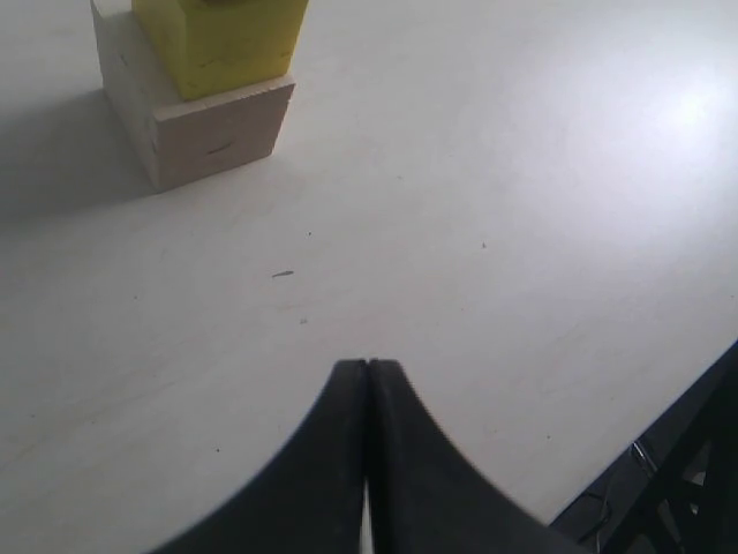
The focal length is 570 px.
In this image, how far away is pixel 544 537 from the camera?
6.1 centimetres

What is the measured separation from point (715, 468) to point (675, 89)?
1.132ft

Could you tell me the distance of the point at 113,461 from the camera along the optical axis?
0.966 feet

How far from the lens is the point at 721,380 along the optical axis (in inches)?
18.15

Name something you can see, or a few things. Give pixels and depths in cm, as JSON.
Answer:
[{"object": "large pale wood cube", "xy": [212, 129], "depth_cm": 31.5}, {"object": "small dark fleck", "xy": [284, 274], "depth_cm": 36.0}, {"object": "bright yellow cube", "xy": [225, 40], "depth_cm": 26.4}, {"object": "pale table", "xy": [520, 230], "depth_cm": 43.5}]

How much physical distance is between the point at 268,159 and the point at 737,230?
0.42 meters

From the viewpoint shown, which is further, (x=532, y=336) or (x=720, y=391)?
(x=720, y=391)

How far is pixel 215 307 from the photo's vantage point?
0.34 meters

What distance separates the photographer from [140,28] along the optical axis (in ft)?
0.97

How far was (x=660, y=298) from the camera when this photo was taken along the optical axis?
45.4 centimetres

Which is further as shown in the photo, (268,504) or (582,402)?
(582,402)

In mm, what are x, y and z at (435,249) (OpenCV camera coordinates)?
(49, -1, 404)

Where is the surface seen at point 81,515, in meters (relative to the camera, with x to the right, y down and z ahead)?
(-0.140, 0.130, 0.282)

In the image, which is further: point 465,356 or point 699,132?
point 699,132

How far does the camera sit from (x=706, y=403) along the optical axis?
0.47m

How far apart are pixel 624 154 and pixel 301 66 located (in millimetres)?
290

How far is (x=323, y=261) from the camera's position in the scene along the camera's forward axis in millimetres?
372

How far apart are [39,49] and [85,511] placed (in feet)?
0.91
